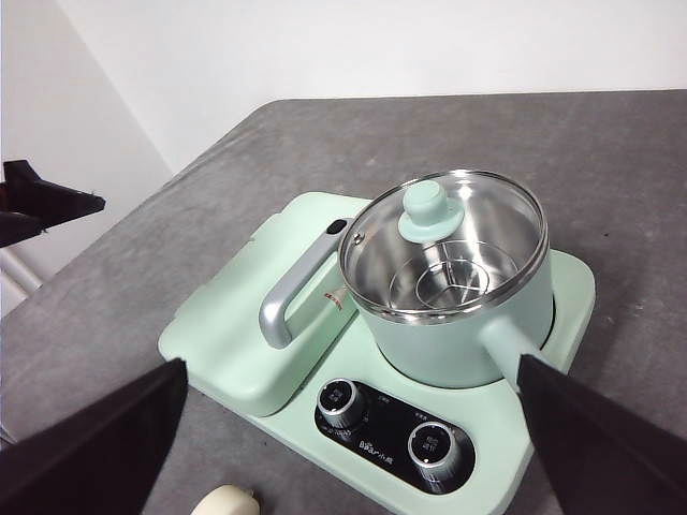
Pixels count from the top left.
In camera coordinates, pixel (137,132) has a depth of 1521 millimeters.
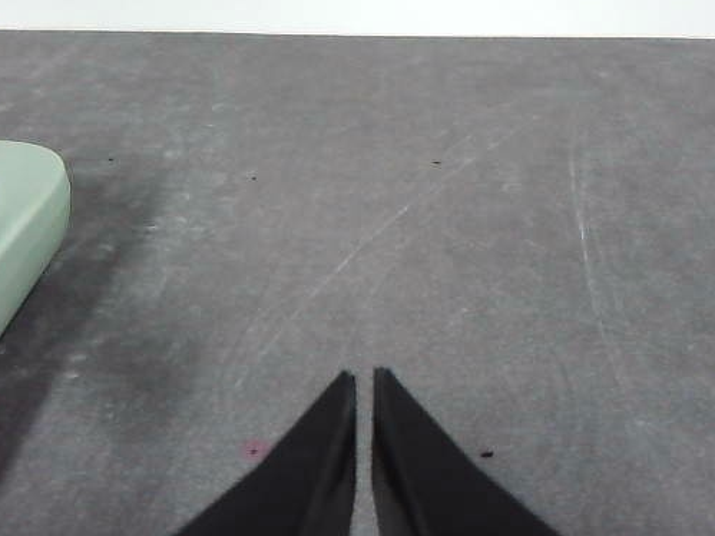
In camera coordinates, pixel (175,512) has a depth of 232 millimeters.
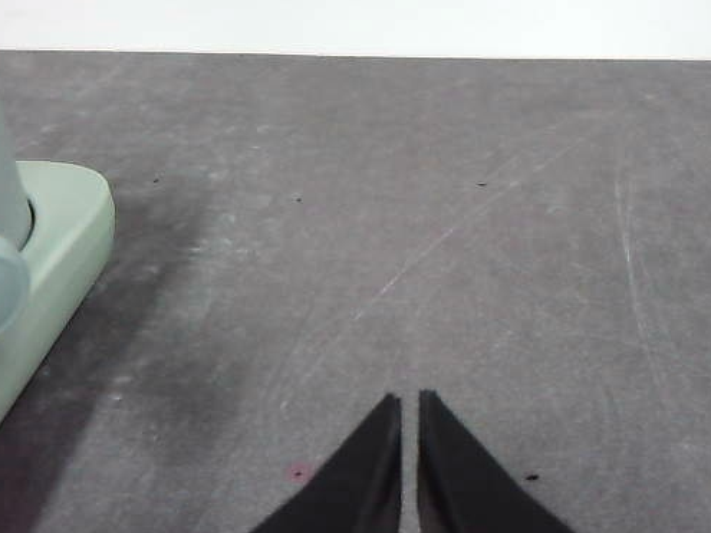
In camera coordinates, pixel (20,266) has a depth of 178 millimeters.
